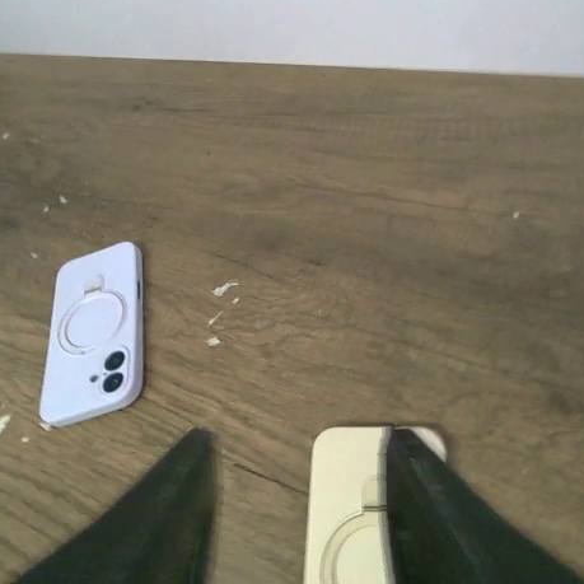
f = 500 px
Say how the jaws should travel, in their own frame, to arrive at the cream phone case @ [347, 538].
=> 26 millimeters right, 166 millimeters down, 109 millimeters forward
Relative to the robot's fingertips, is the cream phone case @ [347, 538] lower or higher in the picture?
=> lower
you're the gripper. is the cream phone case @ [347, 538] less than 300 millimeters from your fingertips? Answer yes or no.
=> yes
